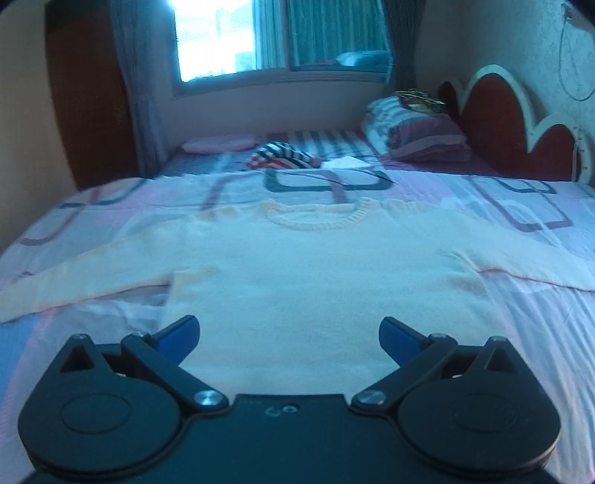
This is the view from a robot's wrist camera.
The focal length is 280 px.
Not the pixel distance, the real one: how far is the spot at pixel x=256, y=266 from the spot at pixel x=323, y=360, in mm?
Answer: 145
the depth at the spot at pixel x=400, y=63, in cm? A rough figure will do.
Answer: 148
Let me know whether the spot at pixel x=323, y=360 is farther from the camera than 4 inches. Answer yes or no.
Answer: Yes
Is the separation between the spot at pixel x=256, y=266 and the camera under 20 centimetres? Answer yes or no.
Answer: No
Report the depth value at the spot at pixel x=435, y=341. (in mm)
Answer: 90
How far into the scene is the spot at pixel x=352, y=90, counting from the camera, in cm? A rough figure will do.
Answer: 168
